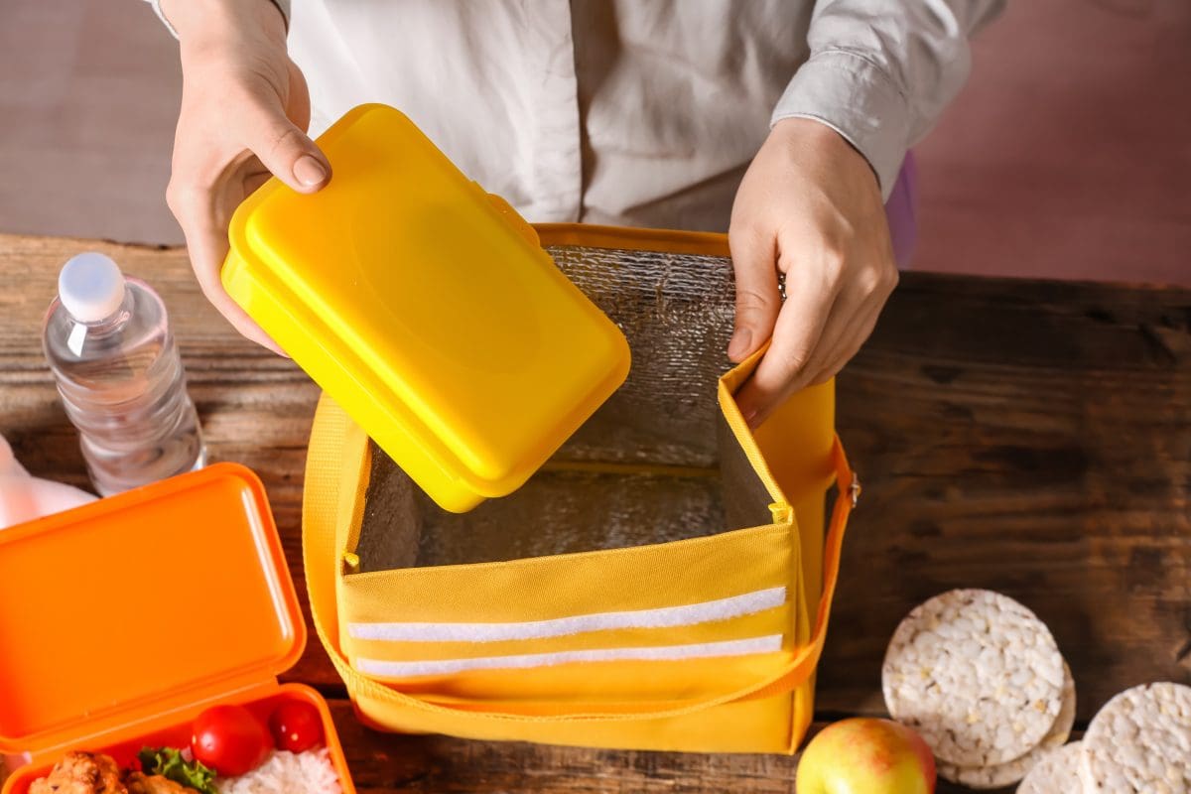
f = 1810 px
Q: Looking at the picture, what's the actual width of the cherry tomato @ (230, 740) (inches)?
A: roughly 1.4 in
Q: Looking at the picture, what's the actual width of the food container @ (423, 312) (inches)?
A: roughly 4.4 in
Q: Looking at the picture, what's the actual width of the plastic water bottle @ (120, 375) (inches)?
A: roughly 2.6 in
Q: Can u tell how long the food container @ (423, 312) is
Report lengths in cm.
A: roughly 16.7 cm
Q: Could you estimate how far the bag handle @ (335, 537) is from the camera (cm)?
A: roughly 88.2 cm
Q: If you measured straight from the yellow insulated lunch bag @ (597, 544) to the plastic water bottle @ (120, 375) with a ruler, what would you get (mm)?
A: roughly 268 mm
